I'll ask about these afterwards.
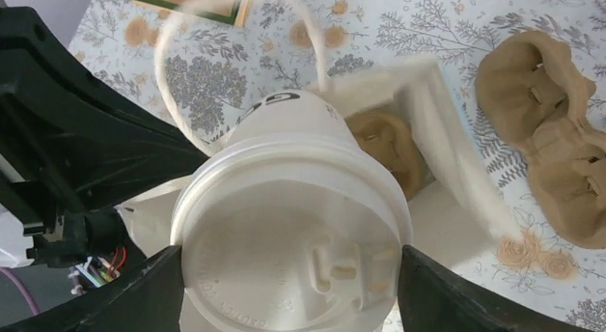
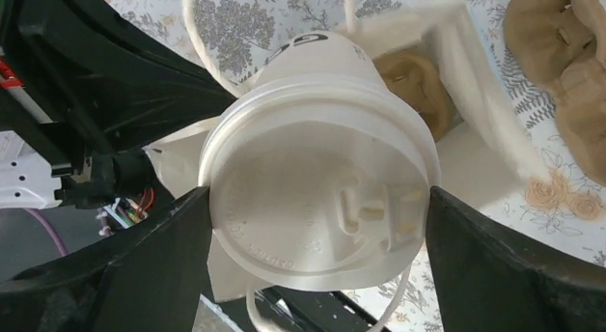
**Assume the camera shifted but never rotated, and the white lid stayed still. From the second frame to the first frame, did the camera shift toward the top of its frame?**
Yes.

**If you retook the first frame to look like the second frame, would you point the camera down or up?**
Down.

